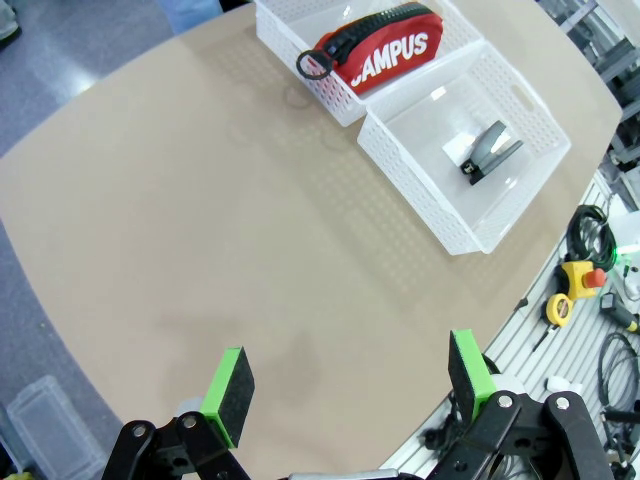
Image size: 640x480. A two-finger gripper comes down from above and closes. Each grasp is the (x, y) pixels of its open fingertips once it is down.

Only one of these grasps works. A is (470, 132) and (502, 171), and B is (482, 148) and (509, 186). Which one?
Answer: A

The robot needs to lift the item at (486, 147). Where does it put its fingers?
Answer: [[470, 134], [498, 172]]

